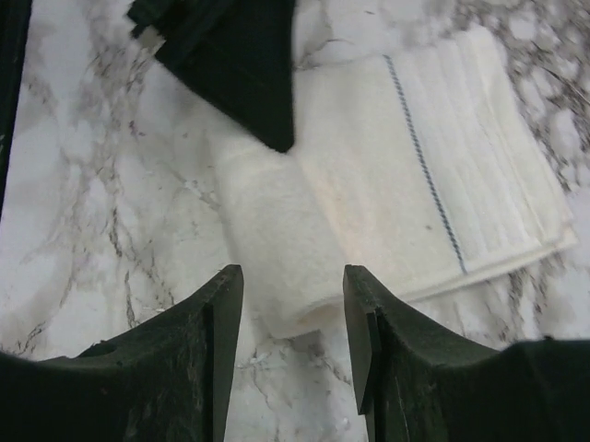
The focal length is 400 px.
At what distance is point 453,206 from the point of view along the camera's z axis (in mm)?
236

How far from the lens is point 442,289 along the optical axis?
0.224 m

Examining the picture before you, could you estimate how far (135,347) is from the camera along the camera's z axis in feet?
0.249

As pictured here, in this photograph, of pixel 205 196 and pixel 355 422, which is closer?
pixel 355 422

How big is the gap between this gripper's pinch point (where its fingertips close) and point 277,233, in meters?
0.060

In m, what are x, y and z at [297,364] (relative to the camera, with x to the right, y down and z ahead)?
(0.001, 0.079, 0.219)

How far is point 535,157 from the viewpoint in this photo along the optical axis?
0.244 meters

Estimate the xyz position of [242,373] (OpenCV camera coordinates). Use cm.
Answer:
(-2.8, 8.3, 21.8)

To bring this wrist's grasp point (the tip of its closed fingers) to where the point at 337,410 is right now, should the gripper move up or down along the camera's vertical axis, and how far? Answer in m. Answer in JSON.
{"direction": "down", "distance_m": 0.083}

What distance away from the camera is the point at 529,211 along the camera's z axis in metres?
0.230

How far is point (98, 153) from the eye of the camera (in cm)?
25.6

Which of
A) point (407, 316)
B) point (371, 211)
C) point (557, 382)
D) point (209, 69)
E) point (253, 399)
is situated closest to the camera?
point (557, 382)

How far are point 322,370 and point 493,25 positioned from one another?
10.95 inches

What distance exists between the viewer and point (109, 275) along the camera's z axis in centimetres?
23.3

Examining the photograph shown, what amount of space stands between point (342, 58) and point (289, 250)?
0.157m

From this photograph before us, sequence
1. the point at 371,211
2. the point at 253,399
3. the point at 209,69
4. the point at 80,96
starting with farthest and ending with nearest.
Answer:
the point at 80,96 > the point at 371,211 > the point at 253,399 > the point at 209,69

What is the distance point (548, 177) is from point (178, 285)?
23.2 centimetres

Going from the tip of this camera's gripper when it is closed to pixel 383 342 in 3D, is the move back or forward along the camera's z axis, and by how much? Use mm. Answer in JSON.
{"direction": "back", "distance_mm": 67}

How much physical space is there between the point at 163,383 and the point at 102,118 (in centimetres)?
24.0

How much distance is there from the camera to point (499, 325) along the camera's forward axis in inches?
8.94

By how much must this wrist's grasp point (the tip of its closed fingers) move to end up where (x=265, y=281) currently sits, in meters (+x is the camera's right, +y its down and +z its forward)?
(-0.015, 0.011, 0.055)

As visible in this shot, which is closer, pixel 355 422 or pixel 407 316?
pixel 407 316

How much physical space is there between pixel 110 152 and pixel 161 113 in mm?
41

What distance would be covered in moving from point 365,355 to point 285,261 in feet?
0.351

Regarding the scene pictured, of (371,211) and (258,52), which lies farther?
(371,211)

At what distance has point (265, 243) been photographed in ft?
0.680

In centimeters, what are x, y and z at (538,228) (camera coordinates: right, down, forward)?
(14.2, 0.5, 22.6)
